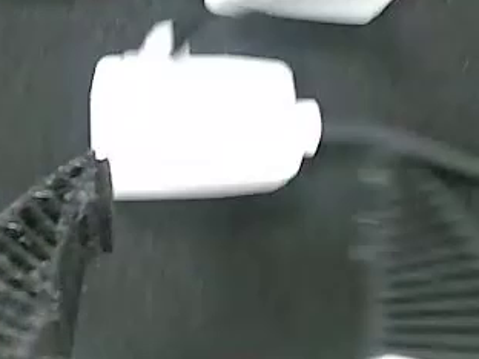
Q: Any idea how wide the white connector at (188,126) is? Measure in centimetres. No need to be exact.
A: 3 cm
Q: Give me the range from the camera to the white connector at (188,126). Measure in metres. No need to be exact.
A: 0.16 m
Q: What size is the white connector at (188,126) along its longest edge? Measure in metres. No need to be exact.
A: 0.06 m
